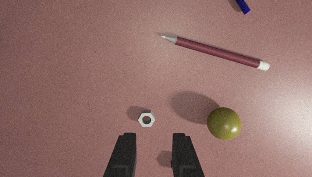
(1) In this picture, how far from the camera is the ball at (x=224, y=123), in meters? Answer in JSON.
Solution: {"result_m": 0.196}
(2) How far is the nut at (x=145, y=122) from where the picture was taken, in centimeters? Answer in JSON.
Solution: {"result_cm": 23.0}
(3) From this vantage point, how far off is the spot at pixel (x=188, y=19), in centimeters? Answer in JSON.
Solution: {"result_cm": 20.0}
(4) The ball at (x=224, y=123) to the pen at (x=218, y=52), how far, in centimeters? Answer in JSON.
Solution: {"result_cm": 8.2}
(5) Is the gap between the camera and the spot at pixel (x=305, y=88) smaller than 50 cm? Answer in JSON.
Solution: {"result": true}
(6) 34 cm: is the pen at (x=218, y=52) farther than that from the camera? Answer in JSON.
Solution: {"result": false}
